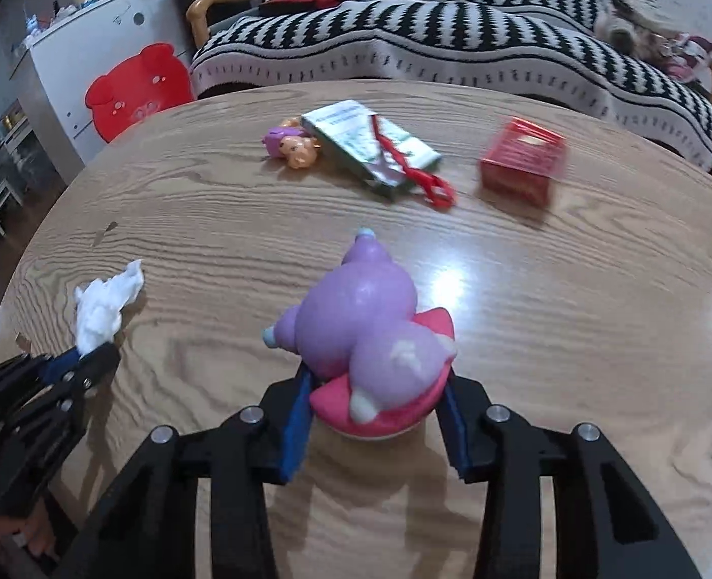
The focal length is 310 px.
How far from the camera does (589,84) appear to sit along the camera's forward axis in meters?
0.45

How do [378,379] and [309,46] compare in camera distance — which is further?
[309,46]

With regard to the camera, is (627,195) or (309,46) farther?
(309,46)

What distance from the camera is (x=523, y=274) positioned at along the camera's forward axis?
0.557ft

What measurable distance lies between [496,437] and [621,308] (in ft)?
0.51

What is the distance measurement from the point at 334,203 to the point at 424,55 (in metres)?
0.60

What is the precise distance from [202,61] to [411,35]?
24.51 inches

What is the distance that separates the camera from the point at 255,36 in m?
0.62

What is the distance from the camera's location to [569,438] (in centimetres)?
6.5

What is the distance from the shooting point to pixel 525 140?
0.20m

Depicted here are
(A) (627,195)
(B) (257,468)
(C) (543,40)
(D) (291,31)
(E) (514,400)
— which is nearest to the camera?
(B) (257,468)

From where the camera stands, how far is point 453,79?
584mm

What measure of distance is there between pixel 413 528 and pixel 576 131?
387mm

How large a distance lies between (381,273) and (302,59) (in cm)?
79.8

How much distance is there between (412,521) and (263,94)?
47.3 centimetres

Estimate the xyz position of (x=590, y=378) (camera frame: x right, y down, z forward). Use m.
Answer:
(0.127, 0.051, 0.130)

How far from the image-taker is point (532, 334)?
0.492ft

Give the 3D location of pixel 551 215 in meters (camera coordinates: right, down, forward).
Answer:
(0.142, -0.054, 0.191)

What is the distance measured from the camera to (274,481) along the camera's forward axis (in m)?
0.07

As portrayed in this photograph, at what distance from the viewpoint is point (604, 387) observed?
0.13 metres

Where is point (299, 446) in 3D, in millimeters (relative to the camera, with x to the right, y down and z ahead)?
(-17, 46, 82)

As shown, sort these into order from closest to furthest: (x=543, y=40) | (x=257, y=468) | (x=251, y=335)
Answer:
(x=257, y=468) < (x=251, y=335) < (x=543, y=40)

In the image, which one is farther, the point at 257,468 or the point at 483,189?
the point at 483,189
